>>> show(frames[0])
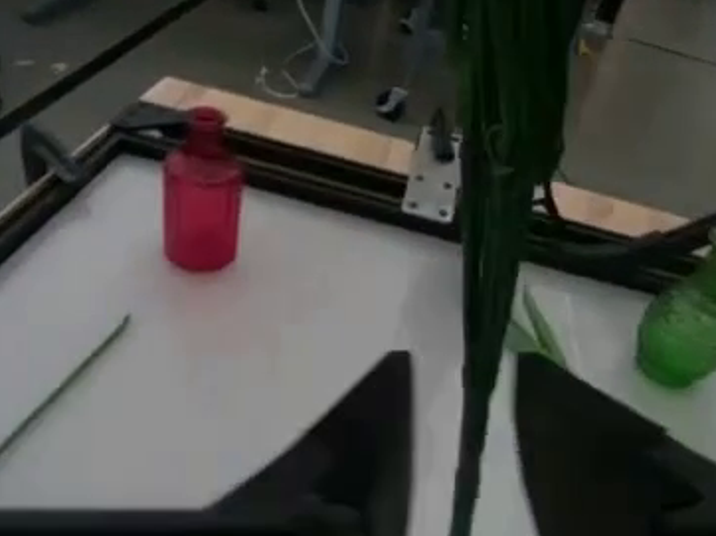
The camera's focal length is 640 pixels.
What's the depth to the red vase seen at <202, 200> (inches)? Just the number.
18.6
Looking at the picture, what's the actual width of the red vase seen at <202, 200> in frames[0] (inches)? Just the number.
2.2
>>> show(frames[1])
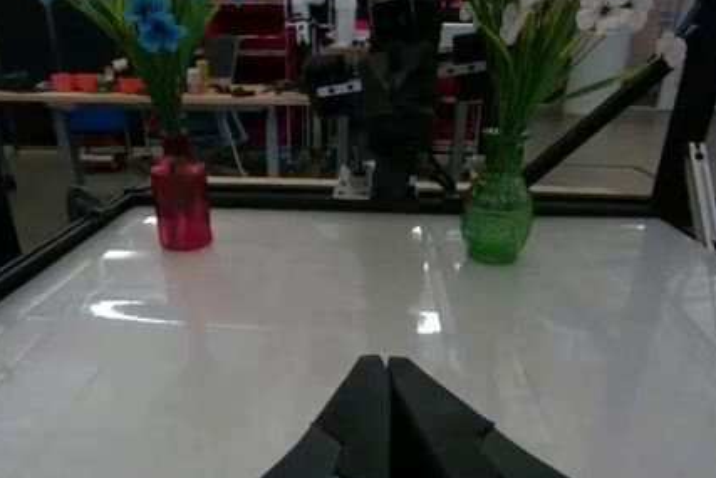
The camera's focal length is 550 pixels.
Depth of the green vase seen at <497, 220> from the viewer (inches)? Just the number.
22.5
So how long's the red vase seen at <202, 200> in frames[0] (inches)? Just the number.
5.1
